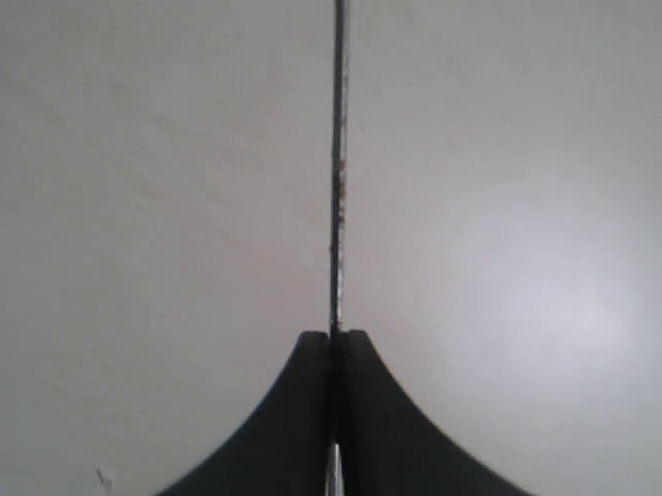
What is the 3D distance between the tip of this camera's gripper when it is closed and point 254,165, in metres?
0.12

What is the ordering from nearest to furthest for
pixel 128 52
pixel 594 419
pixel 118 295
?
pixel 128 52, pixel 118 295, pixel 594 419

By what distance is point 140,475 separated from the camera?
0.823 ft

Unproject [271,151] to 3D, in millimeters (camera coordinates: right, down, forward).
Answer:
(-24, -32, 214)

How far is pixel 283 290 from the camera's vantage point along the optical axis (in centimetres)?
24.0

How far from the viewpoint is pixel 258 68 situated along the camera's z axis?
200 mm

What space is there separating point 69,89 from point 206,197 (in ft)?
0.20

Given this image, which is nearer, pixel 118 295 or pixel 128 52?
pixel 128 52

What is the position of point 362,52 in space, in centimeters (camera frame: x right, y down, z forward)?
(1.4, -7.2, 21.1)

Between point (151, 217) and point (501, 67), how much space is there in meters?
0.17

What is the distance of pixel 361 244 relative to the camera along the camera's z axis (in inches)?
9.60

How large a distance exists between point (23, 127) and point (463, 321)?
0.739 feet

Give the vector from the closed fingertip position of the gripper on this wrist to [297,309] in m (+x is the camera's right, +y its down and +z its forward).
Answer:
(-0.017, 0.006, 0.125)

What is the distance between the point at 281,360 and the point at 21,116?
153 millimetres

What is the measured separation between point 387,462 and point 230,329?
0.589 ft

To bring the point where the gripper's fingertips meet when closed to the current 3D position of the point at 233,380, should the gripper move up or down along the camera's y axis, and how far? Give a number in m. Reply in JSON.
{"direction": "down", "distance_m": 0.041}

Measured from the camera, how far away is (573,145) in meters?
0.26

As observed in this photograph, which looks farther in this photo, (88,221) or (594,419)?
(594,419)

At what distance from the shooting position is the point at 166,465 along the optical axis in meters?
0.25

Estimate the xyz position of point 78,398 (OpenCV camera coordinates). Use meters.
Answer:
(-0.111, 0.075, 0.227)

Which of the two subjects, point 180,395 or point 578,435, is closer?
point 180,395

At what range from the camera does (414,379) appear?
0.935 ft

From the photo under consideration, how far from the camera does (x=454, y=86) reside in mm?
229

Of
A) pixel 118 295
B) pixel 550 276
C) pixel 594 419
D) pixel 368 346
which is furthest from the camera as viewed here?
pixel 594 419

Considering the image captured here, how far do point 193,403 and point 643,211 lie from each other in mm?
266

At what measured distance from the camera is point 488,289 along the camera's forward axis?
0.915 feet

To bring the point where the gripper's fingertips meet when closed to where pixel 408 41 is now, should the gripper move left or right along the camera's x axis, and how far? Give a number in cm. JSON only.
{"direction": "right", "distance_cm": 3.1}
